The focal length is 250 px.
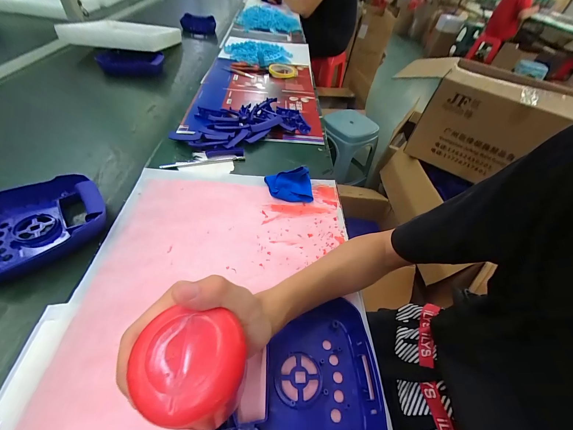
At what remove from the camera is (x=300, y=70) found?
1.001 m

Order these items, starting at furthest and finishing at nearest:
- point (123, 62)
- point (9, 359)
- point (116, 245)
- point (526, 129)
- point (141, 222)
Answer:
point (526, 129), point (123, 62), point (141, 222), point (116, 245), point (9, 359)

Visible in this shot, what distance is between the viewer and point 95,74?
80.5cm

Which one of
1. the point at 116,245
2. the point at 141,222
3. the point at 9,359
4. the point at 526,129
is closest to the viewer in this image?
the point at 9,359

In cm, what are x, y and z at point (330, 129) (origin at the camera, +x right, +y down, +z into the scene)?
(24.2, -46.7, 135.8)

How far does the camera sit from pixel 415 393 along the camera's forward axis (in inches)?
14.16

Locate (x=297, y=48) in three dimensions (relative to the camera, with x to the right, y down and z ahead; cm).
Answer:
(6.0, -91.5, 136.4)

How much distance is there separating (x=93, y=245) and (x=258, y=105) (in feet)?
1.812

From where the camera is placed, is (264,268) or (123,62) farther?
(123,62)

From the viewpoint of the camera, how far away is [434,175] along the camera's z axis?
109.0 cm

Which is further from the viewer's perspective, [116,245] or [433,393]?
[116,245]

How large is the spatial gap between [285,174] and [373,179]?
4.444ft

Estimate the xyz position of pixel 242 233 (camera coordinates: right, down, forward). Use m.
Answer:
(-0.078, 0.033, 0.437)

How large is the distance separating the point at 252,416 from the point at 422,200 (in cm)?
116.0

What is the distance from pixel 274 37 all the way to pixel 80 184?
1185mm

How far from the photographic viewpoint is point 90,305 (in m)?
0.321

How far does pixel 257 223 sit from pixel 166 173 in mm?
227

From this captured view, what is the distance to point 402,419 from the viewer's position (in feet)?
1.159

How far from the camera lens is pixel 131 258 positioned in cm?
37.2

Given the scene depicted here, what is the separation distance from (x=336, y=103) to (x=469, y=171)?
114.9cm

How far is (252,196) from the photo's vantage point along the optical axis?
0.493m

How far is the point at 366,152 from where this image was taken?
1804 mm
